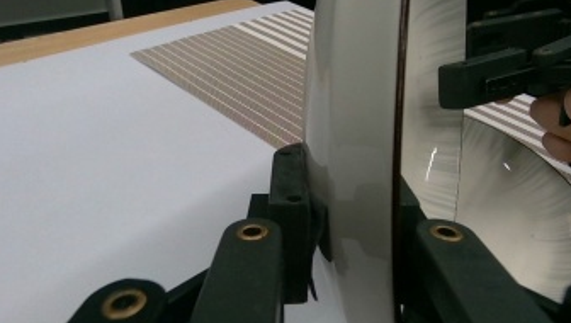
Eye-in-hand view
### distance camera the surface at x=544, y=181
About 25.6 cm.

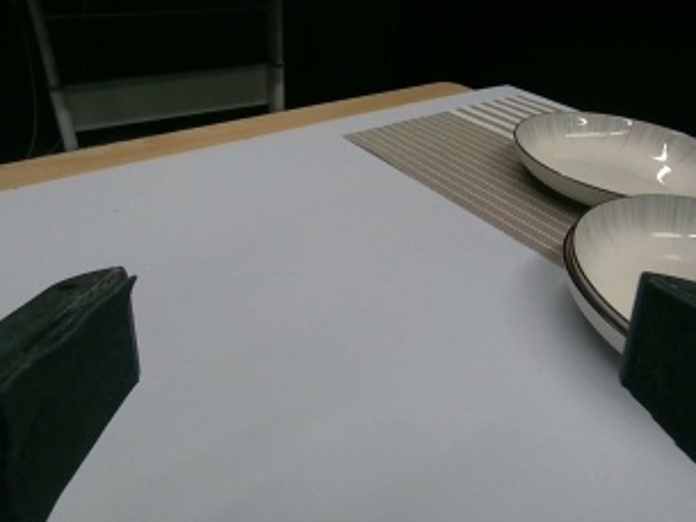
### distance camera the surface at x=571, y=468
About 21.6 cm.

